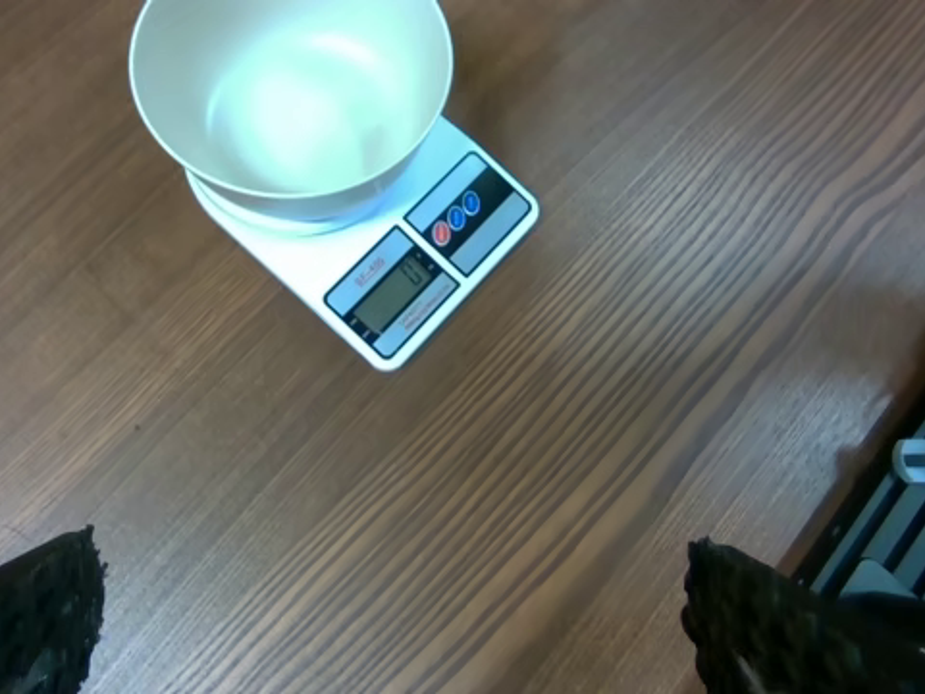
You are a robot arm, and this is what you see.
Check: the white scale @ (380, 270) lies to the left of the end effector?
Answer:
Yes.
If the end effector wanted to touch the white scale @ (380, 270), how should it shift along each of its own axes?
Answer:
Left: 1.6cm; down: 5.3cm; forward: 29.3cm.
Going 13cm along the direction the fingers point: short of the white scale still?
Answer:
Yes.
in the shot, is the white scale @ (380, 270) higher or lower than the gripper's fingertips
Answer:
Higher.
